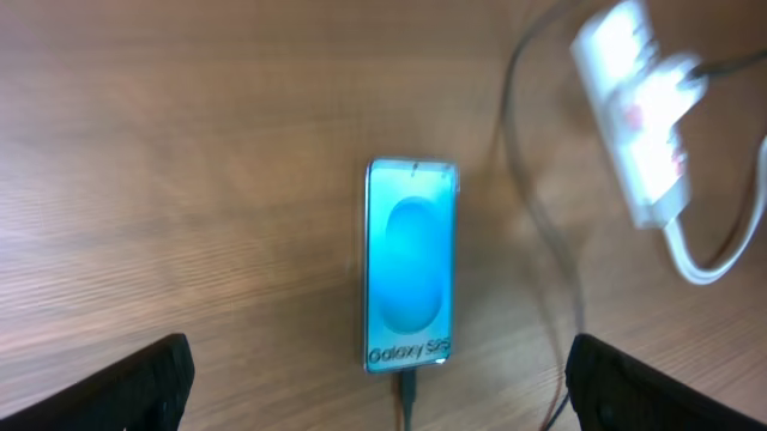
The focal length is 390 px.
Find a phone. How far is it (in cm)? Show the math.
Location: (411, 186)
Edge pixels: (408, 366), (412, 160)
Span in pixels = √((412 − 408)² + (366 − 160)²) = 206 px
Real span ≈ 14.6 cm
Distance from the camera = focal length × real span ÷ span in pixels = 390 × 14.6 ÷ 206 = 27.6 cm
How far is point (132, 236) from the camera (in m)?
0.210
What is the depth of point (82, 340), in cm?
20.2
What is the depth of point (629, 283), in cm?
39.5
